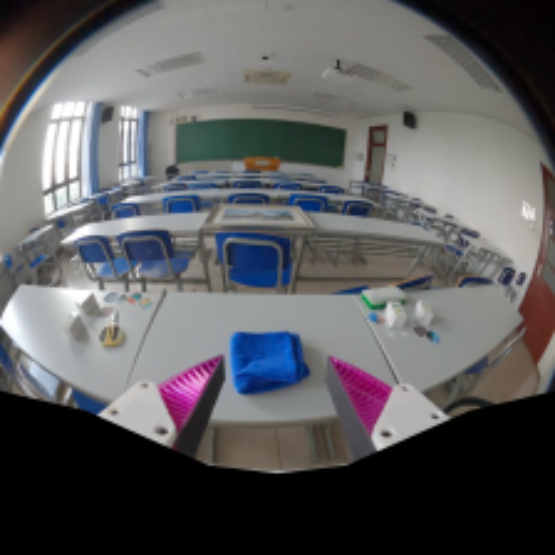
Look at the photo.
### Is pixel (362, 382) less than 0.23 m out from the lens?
Yes

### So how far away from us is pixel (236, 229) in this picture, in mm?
1189 mm

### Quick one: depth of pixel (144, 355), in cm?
41.7 cm

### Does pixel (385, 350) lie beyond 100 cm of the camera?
No

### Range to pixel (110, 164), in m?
3.500 m

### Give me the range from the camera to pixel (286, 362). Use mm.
404 mm

